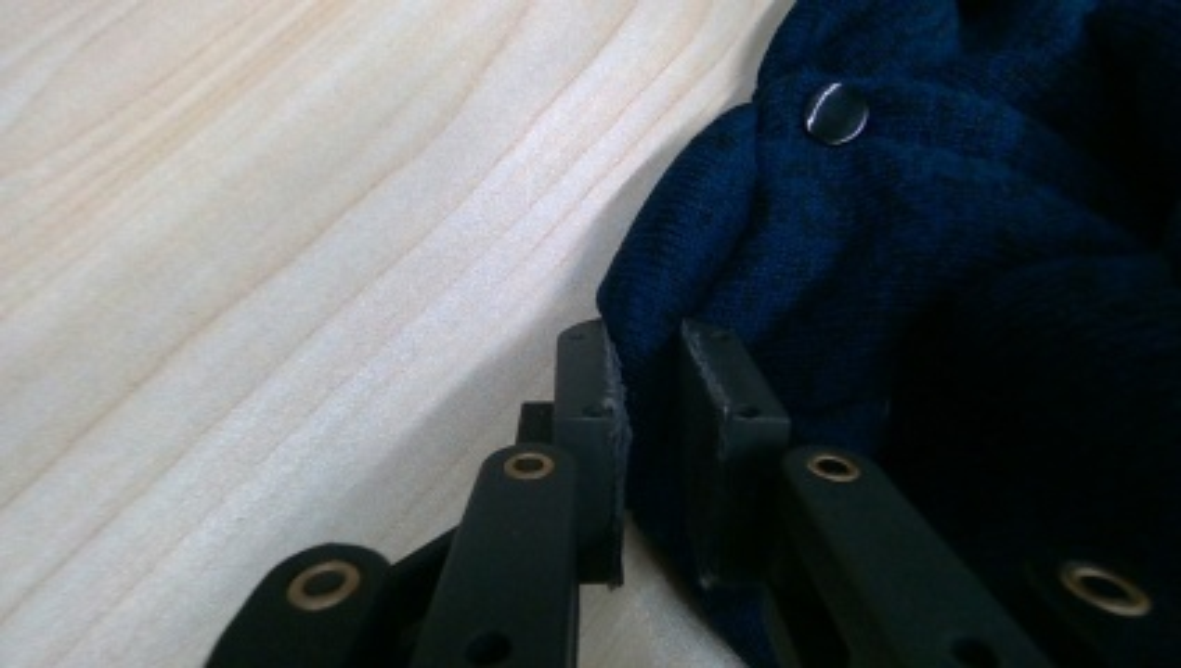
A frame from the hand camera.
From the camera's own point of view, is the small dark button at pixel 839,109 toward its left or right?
right
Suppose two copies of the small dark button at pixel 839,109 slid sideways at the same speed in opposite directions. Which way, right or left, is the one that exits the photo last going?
left
